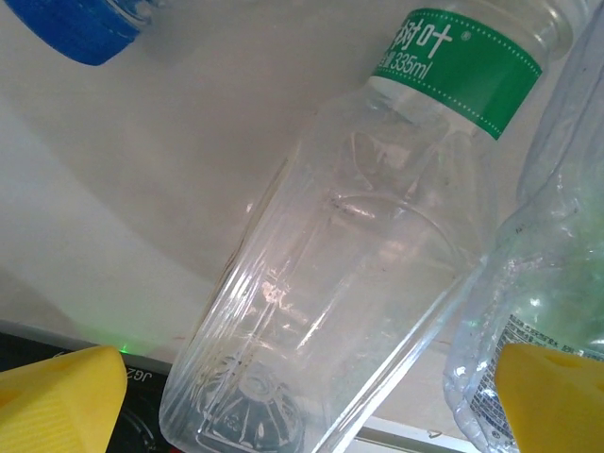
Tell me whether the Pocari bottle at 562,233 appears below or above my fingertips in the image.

above

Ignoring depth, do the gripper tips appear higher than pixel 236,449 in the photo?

yes

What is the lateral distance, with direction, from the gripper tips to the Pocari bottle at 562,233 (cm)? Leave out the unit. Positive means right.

+9.4

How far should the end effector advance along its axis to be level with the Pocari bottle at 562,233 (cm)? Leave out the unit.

5.2

